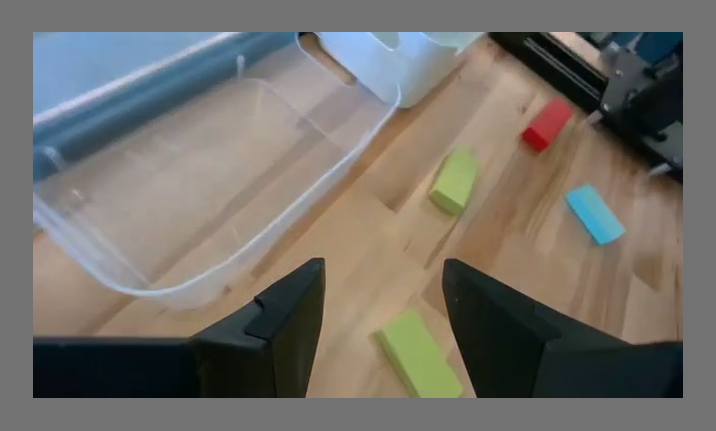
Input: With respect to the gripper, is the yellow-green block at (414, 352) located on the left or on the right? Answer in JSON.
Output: {"estimate": "right"}
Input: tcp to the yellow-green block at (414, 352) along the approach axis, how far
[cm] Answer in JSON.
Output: {"estimate_cm": 7.0}
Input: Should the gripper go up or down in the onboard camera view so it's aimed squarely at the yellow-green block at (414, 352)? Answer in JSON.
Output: {"estimate": "down"}
